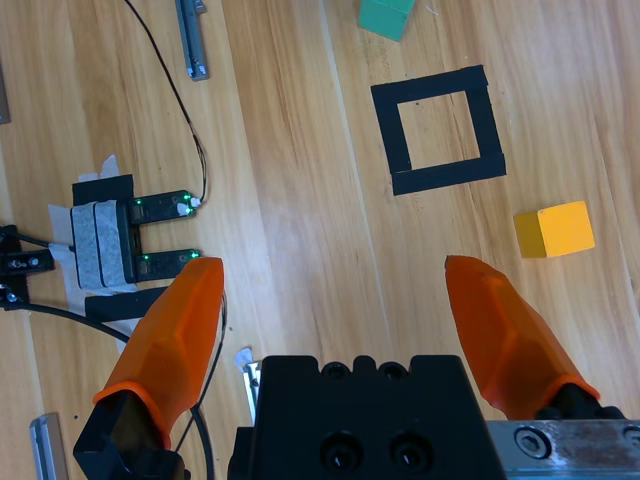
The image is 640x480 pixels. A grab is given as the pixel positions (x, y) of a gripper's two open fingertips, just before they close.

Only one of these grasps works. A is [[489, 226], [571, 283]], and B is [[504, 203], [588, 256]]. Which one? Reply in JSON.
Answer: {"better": "B", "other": "slips"}

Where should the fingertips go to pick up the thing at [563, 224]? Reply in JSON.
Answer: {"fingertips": [[538, 277], [552, 187]]}

